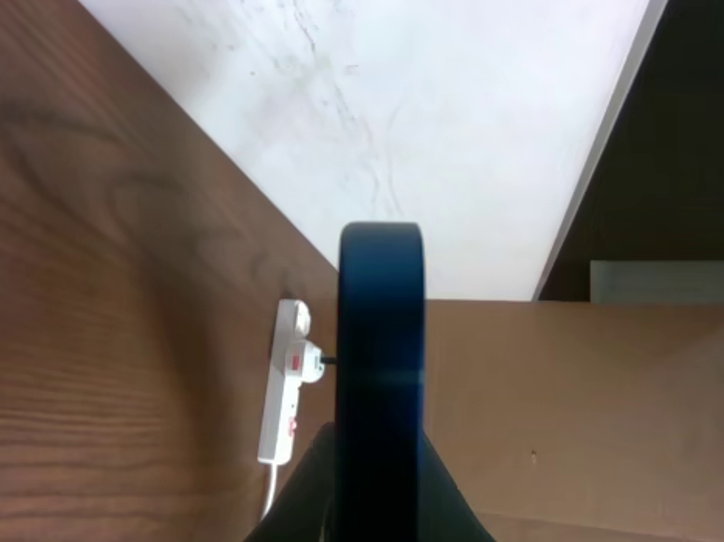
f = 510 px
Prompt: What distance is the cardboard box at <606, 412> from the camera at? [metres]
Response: 0.913 m

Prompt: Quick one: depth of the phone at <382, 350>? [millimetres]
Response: 71 mm

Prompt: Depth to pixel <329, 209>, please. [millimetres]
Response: 652 mm

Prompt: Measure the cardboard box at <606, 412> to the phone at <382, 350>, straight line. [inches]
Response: 38.7 in

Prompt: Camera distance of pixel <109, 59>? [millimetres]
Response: 354 mm

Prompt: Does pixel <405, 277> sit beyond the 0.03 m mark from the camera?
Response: Yes

